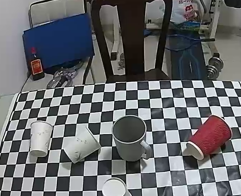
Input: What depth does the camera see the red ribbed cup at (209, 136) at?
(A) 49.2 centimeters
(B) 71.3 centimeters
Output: A
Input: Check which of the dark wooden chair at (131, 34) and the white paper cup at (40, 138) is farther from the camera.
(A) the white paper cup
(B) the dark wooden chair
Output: B
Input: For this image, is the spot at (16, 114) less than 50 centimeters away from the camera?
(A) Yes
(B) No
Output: B
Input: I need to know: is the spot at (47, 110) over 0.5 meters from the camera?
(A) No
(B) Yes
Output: B
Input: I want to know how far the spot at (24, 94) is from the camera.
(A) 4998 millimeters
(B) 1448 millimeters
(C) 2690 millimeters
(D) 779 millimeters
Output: D
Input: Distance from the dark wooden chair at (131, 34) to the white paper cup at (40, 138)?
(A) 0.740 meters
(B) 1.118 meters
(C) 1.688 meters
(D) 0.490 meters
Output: A
